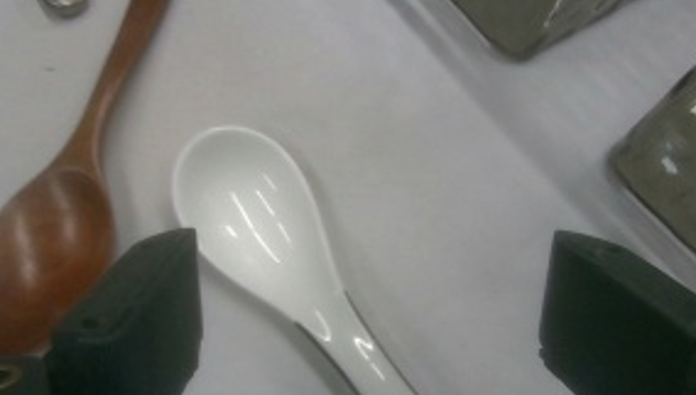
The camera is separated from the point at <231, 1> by 227mm.
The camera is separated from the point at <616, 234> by 196mm.
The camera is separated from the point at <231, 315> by 170mm.
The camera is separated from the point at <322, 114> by 207mm.
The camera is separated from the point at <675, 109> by 174mm.
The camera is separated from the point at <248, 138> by 175mm.
